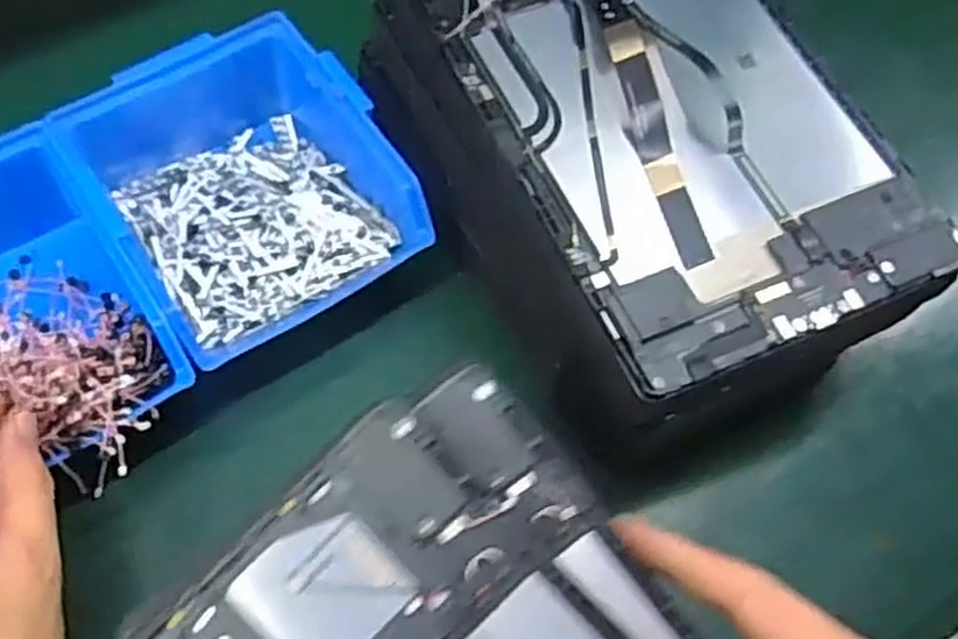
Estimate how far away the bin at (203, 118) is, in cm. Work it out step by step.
Endpoints: (168, 49), (325, 311)
True size ~ 14.3 cm
Size in pixels = sqrt((325 - 168)**2 + (311 - 49)**2) = 305 px
Focal length ~ 880 px
Distance = focal length * true size / size in pixels = 880 * 14.3 / 305 = 41.3 cm
